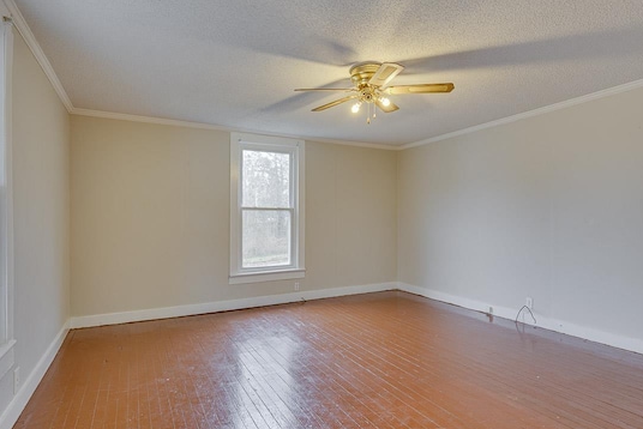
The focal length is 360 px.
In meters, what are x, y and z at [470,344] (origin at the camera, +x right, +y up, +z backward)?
(1.46, -1.29, -3.58)

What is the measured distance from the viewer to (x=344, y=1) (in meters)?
2.06

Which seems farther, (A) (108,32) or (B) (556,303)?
(B) (556,303)

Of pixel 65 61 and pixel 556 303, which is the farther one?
pixel 556 303

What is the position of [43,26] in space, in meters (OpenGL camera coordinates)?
(-1.77, 1.19, -2.24)

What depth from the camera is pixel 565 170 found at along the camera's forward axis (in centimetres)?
396

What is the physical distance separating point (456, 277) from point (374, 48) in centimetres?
367

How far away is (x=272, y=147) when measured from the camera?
5.14m

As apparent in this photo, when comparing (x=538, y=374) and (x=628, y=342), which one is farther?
(x=628, y=342)

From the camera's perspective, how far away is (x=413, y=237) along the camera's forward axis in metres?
5.95

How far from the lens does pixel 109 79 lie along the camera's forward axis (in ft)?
10.2

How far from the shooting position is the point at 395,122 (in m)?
4.62

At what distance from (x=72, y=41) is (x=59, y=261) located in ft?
6.63

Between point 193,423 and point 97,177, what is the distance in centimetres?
310

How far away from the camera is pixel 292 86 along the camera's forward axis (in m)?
3.33

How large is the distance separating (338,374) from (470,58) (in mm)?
2653

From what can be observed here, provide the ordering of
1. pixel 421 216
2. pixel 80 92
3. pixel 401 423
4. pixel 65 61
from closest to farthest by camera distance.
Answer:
pixel 401 423
pixel 65 61
pixel 80 92
pixel 421 216

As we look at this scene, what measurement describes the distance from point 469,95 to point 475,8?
1.57 metres

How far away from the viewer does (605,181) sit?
12.0 feet

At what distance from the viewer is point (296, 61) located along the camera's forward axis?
2.81 meters

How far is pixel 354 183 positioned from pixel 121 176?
3.34 metres

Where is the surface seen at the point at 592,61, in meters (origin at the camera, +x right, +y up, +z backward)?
(2.08, 1.18, -2.92)

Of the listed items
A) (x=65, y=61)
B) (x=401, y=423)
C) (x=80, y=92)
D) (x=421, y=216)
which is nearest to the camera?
(x=401, y=423)
